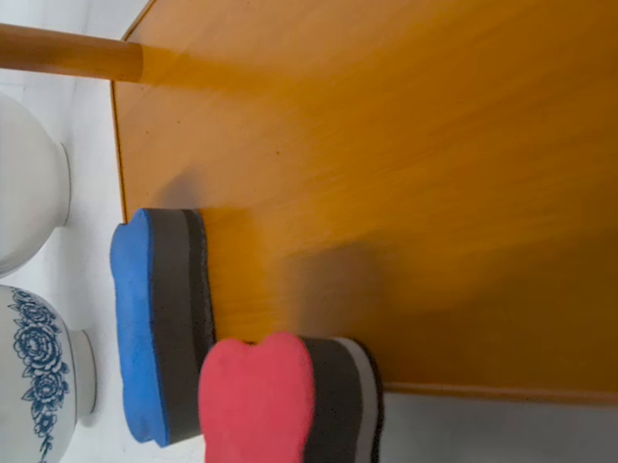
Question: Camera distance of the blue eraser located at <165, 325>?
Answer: From the viewpoint of this photo, the blue eraser located at <165, 325> is 6.8 inches away.

